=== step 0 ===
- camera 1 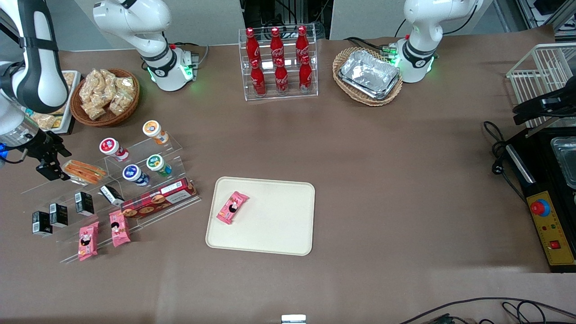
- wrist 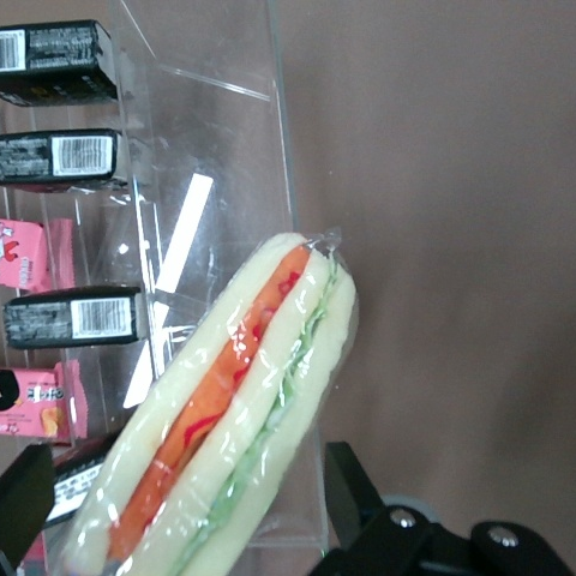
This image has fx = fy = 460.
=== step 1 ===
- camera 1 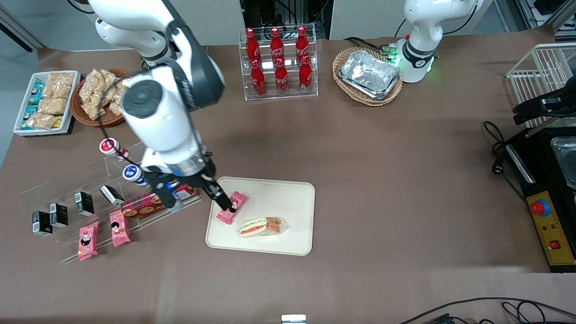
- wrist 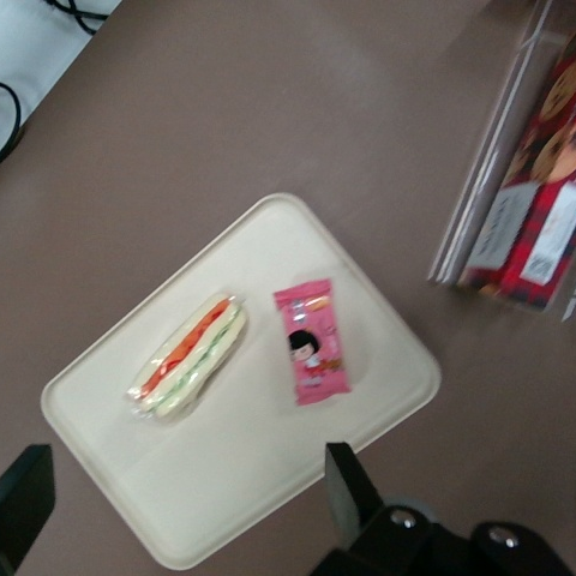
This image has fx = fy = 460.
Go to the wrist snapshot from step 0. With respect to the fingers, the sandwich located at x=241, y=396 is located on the right.
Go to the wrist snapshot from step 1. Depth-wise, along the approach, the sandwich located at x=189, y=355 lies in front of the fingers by 34 cm.
